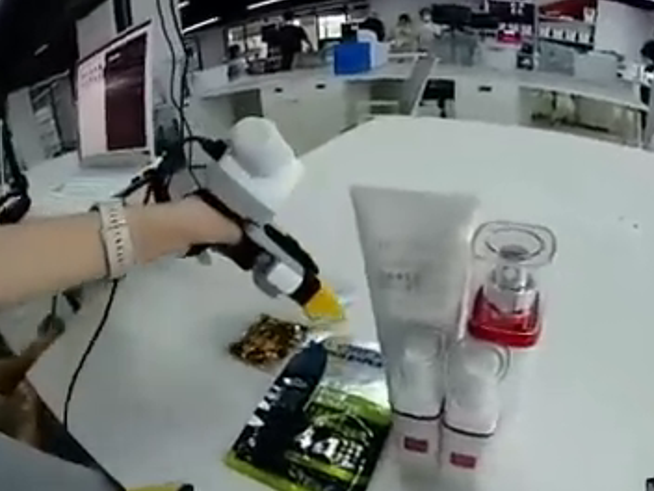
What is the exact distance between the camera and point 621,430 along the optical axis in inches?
8.22

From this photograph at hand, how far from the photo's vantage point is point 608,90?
6.611ft

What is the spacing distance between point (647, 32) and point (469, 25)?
2.315 meters

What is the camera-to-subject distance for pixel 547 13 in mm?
3719

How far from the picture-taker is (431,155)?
0.810 meters

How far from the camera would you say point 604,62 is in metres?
2.156

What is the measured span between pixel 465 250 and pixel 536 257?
0.108 feet

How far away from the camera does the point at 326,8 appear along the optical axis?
186.54 inches

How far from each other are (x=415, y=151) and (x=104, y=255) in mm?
715

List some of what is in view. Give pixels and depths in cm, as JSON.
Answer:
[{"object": "green-and-black sachet", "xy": [309, 426], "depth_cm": 27.9}, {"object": "white tube", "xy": [411, 320], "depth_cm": 19.6}, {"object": "small gold packet", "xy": [270, 339], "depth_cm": 38.1}, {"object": "red collar", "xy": [511, 318], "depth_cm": 17.0}]

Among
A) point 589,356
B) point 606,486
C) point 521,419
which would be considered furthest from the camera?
point 589,356

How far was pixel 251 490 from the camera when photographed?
242mm

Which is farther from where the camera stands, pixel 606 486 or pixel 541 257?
pixel 606 486

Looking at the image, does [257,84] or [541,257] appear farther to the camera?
[257,84]

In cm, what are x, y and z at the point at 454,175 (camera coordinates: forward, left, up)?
(68.9, -22.7, 13.3)

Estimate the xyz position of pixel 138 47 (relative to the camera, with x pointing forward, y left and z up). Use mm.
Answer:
(535, 326, 331)

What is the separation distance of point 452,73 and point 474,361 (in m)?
2.659

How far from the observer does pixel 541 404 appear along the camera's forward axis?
0.828 feet
